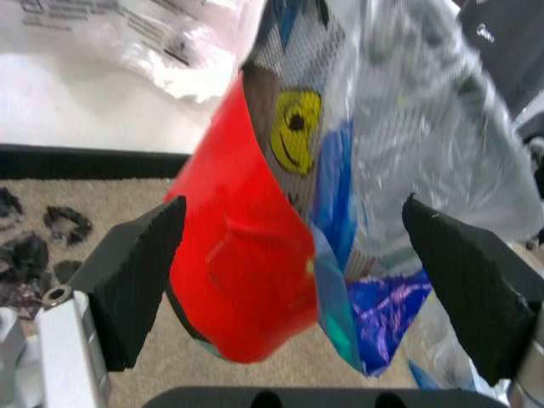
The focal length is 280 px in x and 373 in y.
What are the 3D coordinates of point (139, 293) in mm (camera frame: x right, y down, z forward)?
(-42, 22, 89)

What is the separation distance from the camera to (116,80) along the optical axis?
1.444 feet

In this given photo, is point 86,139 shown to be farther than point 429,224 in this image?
Yes

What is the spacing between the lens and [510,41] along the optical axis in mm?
569

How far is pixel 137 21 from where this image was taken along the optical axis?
0.38m

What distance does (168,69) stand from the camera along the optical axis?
41.7 cm

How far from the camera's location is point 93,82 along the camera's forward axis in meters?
0.43

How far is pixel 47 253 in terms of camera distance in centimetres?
40.3

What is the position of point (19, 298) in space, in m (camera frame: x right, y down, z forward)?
(-0.324, 0.092, 0.356)

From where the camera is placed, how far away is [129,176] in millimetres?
551

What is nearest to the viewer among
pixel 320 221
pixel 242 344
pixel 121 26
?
pixel 320 221

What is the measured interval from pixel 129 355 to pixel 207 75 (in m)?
0.39

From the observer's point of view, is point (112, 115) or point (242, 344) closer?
point (242, 344)

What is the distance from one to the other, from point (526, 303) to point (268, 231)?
14.2 centimetres

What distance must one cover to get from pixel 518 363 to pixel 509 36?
71.4 cm

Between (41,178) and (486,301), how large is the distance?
589mm

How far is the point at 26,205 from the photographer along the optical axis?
0.43 meters

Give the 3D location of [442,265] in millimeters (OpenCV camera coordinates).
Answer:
(64, 17, 102)

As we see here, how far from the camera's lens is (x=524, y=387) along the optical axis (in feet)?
0.24

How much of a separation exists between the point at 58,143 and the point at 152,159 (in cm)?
15.5

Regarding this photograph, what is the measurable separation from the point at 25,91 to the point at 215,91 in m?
0.26

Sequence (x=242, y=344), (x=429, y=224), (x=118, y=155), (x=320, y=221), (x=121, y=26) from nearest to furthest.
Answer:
(x=429, y=224), (x=320, y=221), (x=242, y=344), (x=121, y=26), (x=118, y=155)

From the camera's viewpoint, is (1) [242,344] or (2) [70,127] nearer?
(1) [242,344]
